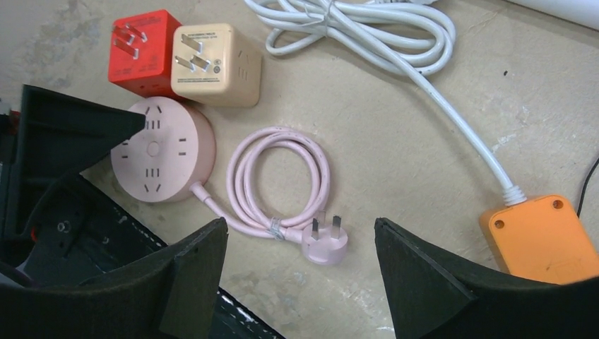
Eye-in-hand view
Need the closer of the round pink socket hub and the white pipe to the camera.

the white pipe

Is the beige cube adapter at (217, 58) more than 4 cm in width?

yes

How far does the beige cube adapter at (217, 58) lie from the point of view of this shot?

approximately 23.8 cm

what is distance of the red cube adapter at (140, 58) to the camera

approximately 25.8 cm

